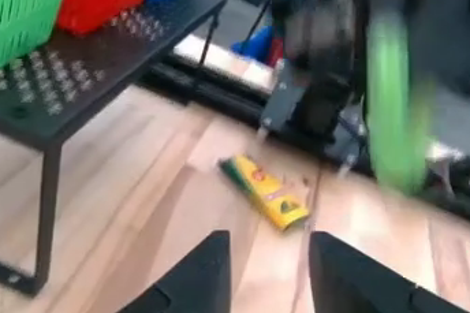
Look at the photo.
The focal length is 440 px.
gripper advance to level with the black stand at (44,96): 5.5 in
wrist-cam fingertip alignment to the black stand at (44,96): 4.4 in left; 0.6 in up
